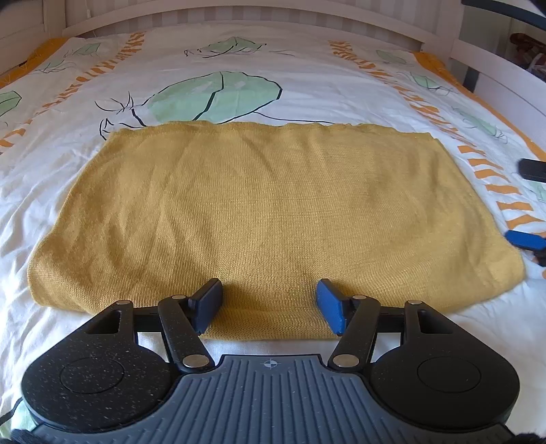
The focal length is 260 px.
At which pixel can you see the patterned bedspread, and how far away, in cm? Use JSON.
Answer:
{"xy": [307, 89], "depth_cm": 39.9}

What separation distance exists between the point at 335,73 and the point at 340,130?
33.6cm

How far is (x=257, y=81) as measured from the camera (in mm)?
423

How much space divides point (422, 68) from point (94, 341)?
118.5cm

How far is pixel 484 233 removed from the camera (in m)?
0.180

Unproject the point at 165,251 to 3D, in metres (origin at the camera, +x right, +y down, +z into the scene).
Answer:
(-0.069, 0.016, 0.159)

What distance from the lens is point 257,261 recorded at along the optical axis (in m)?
0.157

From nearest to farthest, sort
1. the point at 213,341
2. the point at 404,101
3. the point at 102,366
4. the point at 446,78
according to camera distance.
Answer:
1. the point at 102,366
2. the point at 213,341
3. the point at 404,101
4. the point at 446,78

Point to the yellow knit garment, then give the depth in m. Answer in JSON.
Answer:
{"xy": [273, 218], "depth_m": 0.180}

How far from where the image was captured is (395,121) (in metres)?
0.350

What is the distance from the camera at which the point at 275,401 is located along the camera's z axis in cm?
4.8

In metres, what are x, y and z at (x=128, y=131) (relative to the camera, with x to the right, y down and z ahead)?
(-0.174, -0.119, 0.261)

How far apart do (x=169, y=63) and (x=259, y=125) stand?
0.507 m

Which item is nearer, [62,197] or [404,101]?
[62,197]

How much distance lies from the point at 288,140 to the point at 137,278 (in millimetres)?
192

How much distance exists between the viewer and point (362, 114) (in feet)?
1.126

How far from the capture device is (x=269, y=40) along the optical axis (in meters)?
0.774

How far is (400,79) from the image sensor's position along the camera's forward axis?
1.941 feet

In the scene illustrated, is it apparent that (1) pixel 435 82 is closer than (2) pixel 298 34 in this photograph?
Yes
